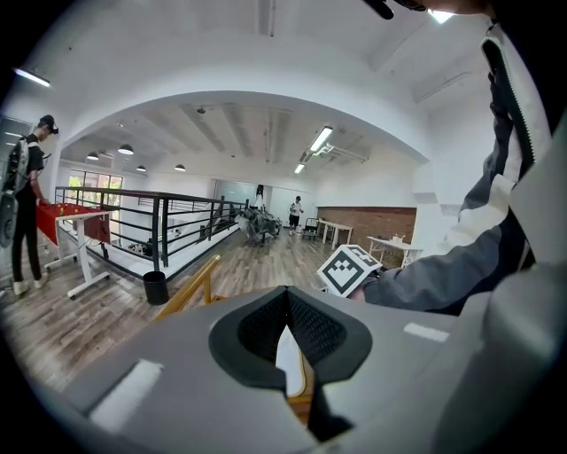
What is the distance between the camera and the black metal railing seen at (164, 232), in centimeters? The depth is 124.9 cm.
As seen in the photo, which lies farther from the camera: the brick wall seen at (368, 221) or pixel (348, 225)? Pixel (348, 225) sits farther back.
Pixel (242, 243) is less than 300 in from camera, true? Yes.
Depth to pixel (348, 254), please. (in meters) Close to 0.206 m.
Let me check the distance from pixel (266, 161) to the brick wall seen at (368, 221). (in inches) Roughly 186.7 in in a straight line.
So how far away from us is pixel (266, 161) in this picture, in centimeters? Close to 563.5 cm.
